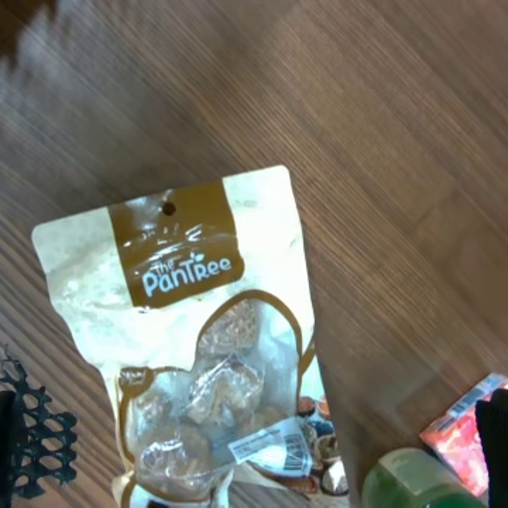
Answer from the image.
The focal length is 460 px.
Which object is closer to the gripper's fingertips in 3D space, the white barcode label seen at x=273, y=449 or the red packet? the white barcode label
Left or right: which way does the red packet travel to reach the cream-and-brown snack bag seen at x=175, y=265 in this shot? left
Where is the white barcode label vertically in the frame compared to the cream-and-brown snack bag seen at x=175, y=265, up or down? down
